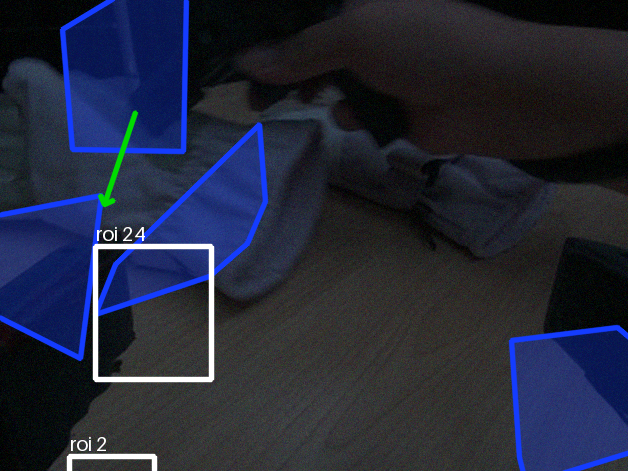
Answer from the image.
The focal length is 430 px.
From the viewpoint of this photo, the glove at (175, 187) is 21.7 centimeters away.
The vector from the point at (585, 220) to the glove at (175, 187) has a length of 26.5 centimeters.
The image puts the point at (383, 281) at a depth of 22.3 centimeters.
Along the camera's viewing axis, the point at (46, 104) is 22.7 centimeters out.
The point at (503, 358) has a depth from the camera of 18.1 centimeters.
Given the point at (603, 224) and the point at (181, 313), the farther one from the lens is the point at (603, 224).
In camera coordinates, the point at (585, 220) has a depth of 29.1 centimeters.
